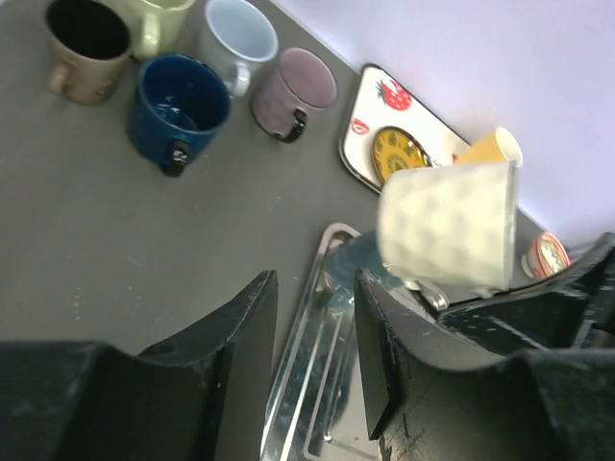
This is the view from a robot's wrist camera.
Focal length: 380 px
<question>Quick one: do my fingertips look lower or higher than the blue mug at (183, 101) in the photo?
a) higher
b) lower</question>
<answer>b) lower</answer>
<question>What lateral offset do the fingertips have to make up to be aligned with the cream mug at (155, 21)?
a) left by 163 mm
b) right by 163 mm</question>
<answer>a) left by 163 mm</answer>
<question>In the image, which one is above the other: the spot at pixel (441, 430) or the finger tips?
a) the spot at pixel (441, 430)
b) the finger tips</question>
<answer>b) the finger tips</answer>
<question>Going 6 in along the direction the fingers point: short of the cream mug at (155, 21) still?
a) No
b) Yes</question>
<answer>b) Yes</answer>
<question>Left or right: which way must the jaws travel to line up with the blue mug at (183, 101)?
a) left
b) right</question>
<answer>a) left</answer>
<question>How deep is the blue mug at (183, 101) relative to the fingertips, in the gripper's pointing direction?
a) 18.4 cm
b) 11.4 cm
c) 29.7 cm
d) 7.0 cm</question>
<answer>c) 29.7 cm</answer>
